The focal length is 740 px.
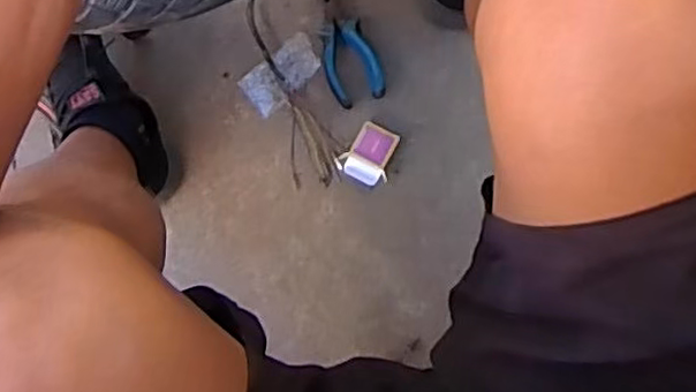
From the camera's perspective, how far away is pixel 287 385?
41.6cm

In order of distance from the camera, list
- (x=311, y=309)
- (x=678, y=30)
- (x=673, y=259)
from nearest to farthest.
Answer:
(x=678, y=30)
(x=673, y=259)
(x=311, y=309)

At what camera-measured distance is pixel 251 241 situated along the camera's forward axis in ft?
2.516

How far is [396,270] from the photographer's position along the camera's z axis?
2.509 feet

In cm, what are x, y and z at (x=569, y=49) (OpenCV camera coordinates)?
(8.2, -5.6, 29.6)

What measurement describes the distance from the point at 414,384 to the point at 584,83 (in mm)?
282

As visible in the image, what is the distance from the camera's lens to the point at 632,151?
0.970ft

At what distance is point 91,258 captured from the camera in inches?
11.80

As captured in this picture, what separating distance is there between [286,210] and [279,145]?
6.7 centimetres

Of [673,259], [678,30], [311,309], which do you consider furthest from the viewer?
[311,309]

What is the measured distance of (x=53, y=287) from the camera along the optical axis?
28.4 cm

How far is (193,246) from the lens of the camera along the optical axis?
76.8 cm

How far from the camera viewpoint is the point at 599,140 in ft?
0.973

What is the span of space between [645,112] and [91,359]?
0.228m

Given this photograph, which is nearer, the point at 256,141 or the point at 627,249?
the point at 627,249

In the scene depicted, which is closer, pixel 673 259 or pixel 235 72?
pixel 673 259

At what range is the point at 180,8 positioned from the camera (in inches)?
18.75

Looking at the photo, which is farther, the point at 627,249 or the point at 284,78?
the point at 284,78

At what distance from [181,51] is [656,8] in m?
0.567

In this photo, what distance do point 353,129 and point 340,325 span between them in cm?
19.8

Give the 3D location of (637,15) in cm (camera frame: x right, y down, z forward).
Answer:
(10.3, -6.5, 28.4)

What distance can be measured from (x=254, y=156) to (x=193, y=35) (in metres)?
0.143

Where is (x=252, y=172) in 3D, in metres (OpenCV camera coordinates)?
(-0.101, -0.025, 0.770)
